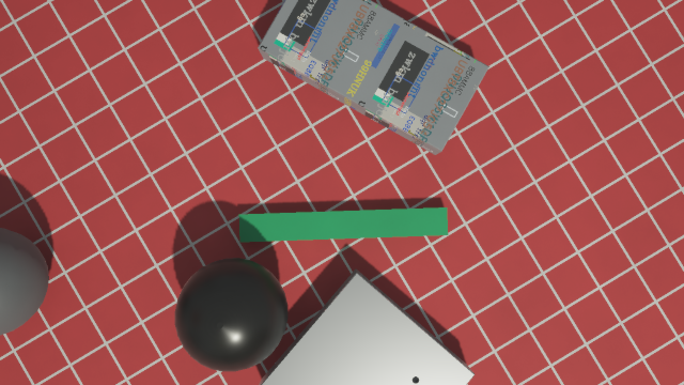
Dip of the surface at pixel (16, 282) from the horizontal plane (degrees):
62
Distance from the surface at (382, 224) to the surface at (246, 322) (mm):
109
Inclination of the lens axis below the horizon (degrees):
88
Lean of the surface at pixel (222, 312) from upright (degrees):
80
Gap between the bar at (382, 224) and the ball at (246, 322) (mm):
15
